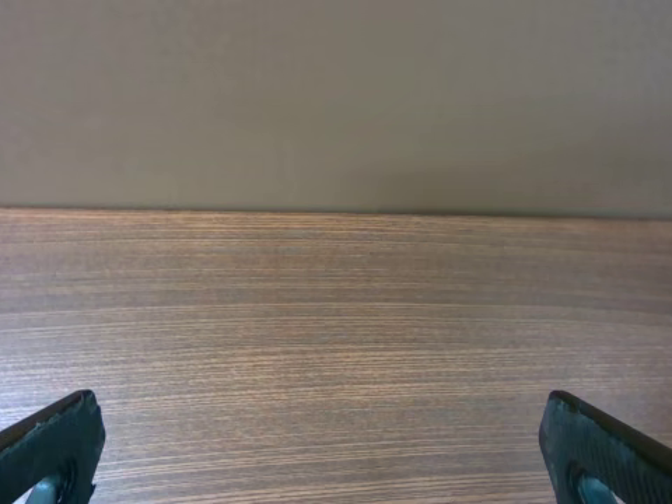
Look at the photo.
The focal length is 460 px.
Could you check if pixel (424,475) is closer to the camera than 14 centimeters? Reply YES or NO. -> NO
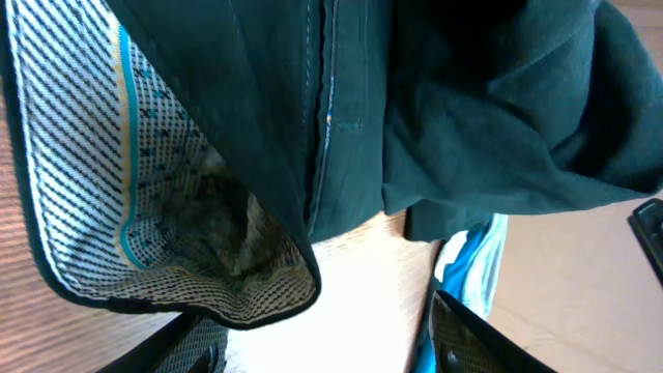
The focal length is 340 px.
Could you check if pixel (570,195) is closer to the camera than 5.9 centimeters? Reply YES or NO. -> NO
